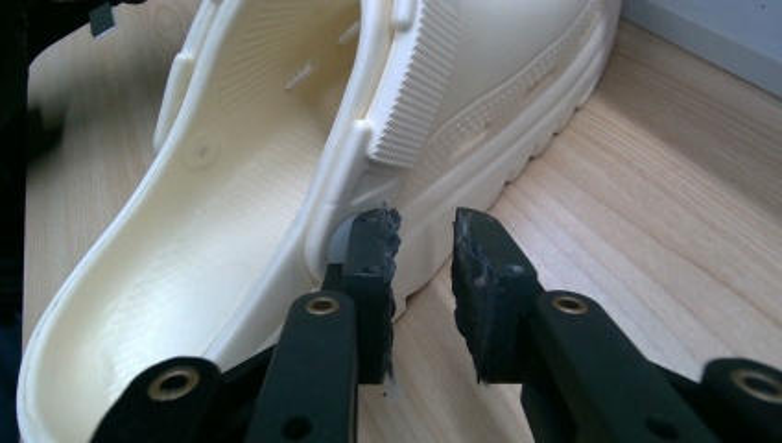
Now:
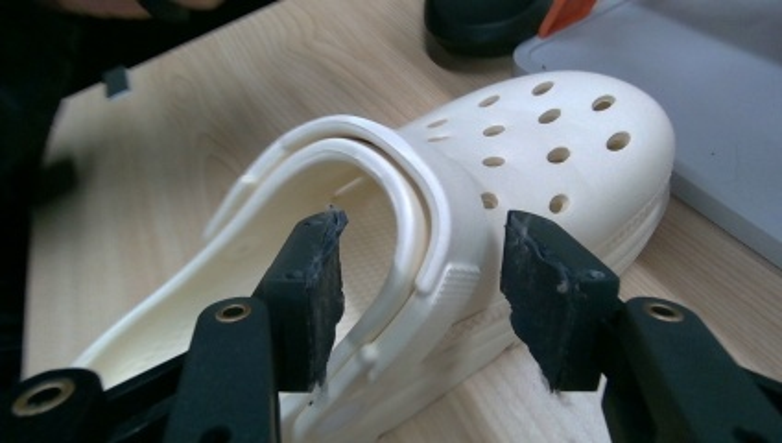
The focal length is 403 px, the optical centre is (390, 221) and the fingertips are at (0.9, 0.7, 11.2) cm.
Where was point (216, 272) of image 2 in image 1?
[179, 185]
